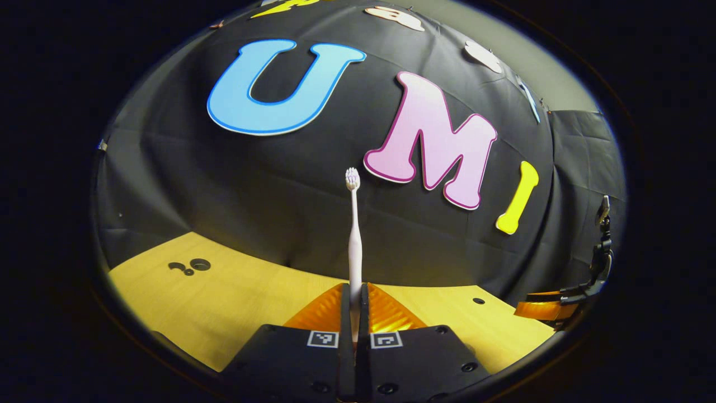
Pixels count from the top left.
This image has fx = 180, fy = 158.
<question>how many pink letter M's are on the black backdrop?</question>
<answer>just one</answer>
<question>How far into the scene is the point at 329,83, counting from the camera in cm?</question>
<answer>27.9</answer>
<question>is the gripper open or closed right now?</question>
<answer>closed on an object</answer>
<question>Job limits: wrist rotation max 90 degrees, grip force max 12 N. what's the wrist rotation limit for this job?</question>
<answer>90 degrees</answer>
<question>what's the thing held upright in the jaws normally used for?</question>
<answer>It's normally used for brushing teeth.</answer>
